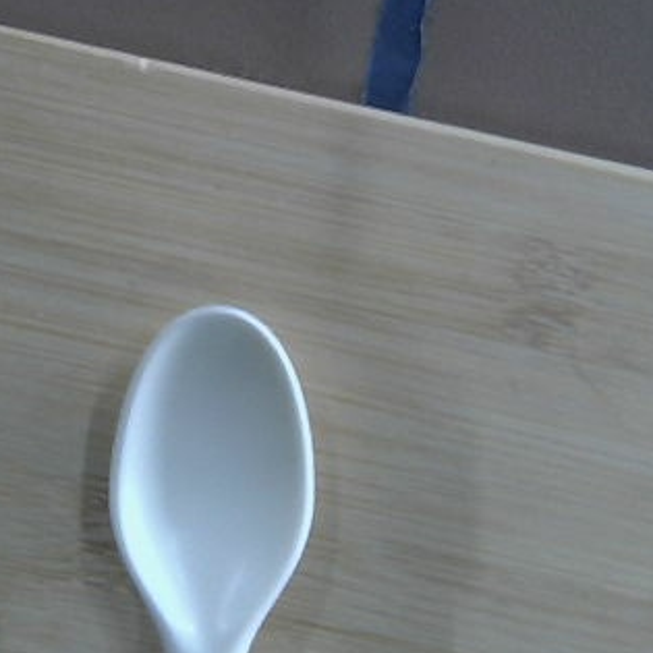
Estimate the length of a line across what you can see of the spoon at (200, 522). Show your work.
Actual span ≈ 3.3 cm
Edges: (112, 522), (311, 522)
Apparent span = 311 - 112 = 199 px
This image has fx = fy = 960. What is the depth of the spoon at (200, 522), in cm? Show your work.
Depth = focal length × actual span / apparent span = 960 × 3.3 / 199 = 15.9 cm
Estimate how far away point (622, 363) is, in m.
0.169
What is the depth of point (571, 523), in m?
0.169
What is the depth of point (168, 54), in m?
0.180
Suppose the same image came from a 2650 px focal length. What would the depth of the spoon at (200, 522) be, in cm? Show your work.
Depth = focal length × actual span / apparent span = 2650 × 3.3 / 199 = 43.9 cm
